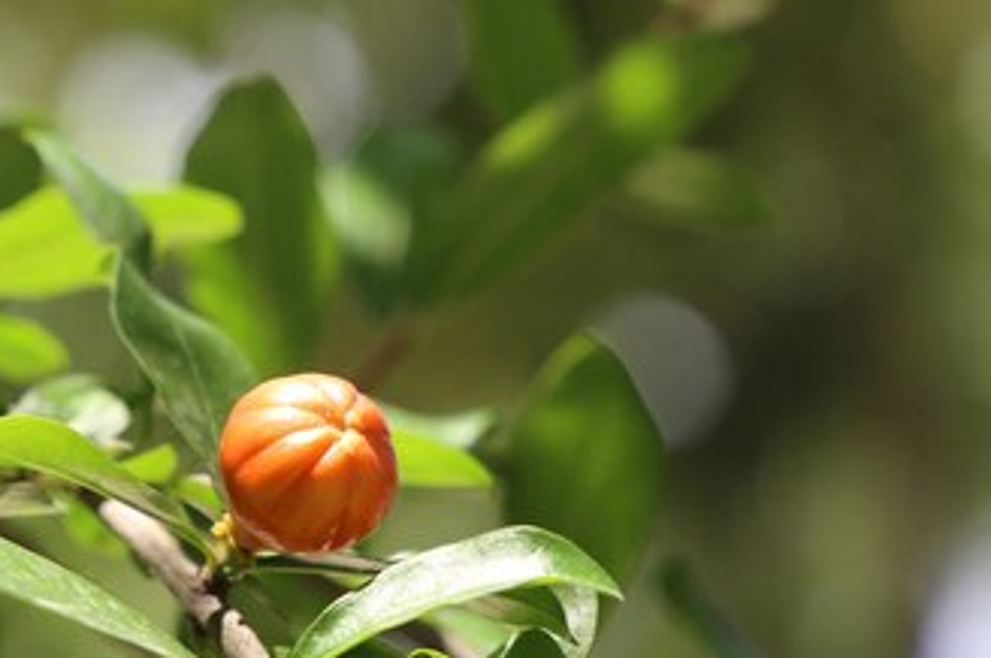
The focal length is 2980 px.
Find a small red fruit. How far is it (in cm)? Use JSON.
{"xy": [306, 466], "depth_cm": 26.9}
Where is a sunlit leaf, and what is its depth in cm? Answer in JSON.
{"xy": [31, 581], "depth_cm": 24.5}
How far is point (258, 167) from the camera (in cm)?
37.8
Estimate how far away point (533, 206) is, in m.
0.40
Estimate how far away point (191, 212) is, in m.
0.33
